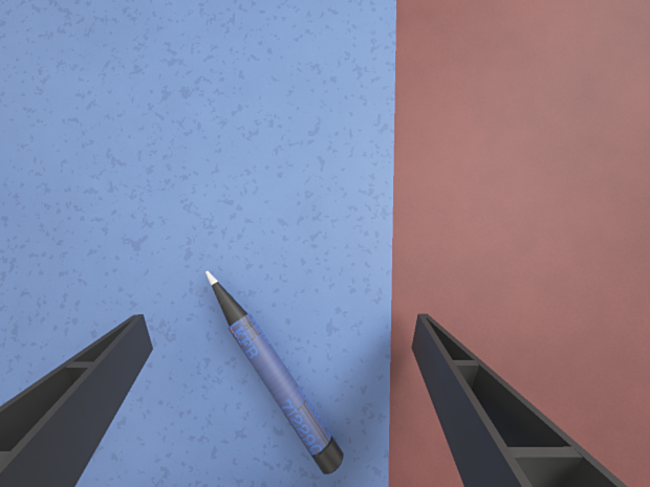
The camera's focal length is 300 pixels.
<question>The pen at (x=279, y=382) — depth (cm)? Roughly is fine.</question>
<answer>The pen at (x=279, y=382) is at a depth of 11 cm.</answer>
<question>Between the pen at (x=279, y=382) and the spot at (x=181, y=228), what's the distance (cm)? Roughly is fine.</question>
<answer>A string stretched from the pen at (x=279, y=382) to the spot at (x=181, y=228) would measure 8 cm.</answer>
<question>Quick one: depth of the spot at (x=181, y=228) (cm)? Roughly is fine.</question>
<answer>From the lens, the spot at (x=181, y=228) is about 13 cm away.</answer>
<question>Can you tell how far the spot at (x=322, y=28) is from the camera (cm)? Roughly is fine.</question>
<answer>Seen from the camera, the spot at (x=322, y=28) lies at a depth of 14 cm.</answer>
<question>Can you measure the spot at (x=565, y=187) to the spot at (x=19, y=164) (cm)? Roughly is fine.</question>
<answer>Between the spot at (x=565, y=187) and the spot at (x=19, y=164), the distance is 25 cm.</answer>
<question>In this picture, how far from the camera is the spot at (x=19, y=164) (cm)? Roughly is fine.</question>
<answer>Relative to the camera, the spot at (x=19, y=164) sits at a depth of 13 cm.</answer>
